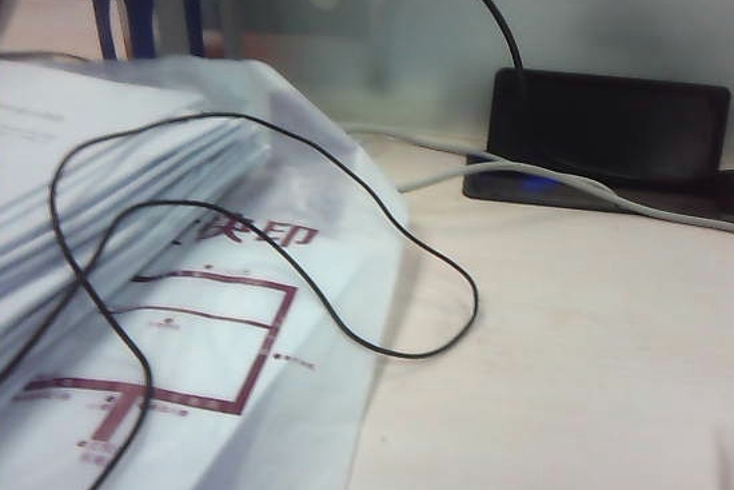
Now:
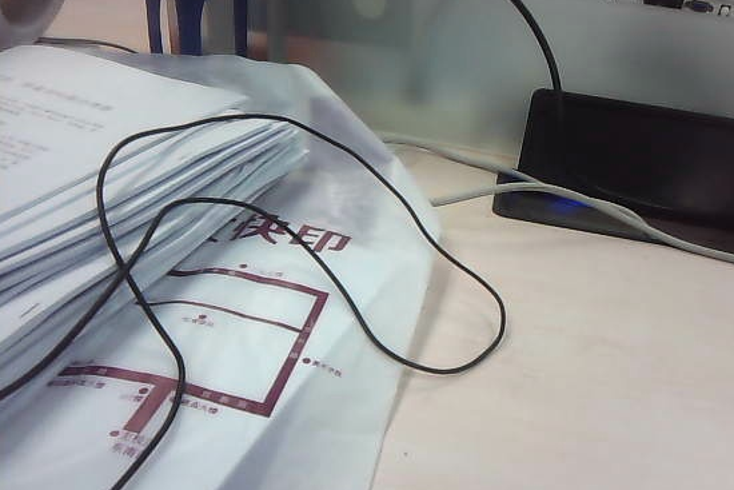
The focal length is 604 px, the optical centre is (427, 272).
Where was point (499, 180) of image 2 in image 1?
[468, 163]
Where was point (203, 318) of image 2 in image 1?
[169, 322]
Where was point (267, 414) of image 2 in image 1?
[238, 412]
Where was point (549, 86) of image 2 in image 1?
[510, 64]
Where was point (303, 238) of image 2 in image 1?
[268, 234]
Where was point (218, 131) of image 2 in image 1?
[174, 132]
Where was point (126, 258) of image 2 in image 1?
[83, 267]
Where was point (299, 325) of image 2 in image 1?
[268, 321]
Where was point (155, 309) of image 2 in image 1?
[119, 316]
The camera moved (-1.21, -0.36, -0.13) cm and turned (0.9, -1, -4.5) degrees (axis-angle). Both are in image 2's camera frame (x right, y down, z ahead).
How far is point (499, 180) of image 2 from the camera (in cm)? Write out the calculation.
Same point in image 1: (468, 163)
Lens distortion: small
Corrected for the turn = (468, 163) rotated by (-0.9, 1, 4.5) degrees = (487, 177)
Shift in x = 487 - 499 = -12 px
Pixels from centre = 487 - 427 = 60 px
Depth = (focal length * move right - pixels from centre * move ahead) / shift = (604 * (-1.21) - 60 * (-0.13)) / (-12) = (-730.84 - (-7.8)) / (-12) = -723.04 / (-12) = 60.3 cm
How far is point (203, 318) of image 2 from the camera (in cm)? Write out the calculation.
Same point in image 1: (169, 322)
Lens distortion: small
Corrected for the turn = (169, 322) rotated by (-0.9, 1, 4.5) degrees = (178, 311)
Shift in x = 178 - 203 = -25 px
Pixels from centre = 178 - 427 = -249 px
Depth = (focal length * move right - pixels from centre * move ahead) / shift = (604 * (-1.21) - (-249) * (-0.13)) / (-25) = (-730.84 - 32.37) / (-25) = -763.21 / (-25) = 30.5 cm
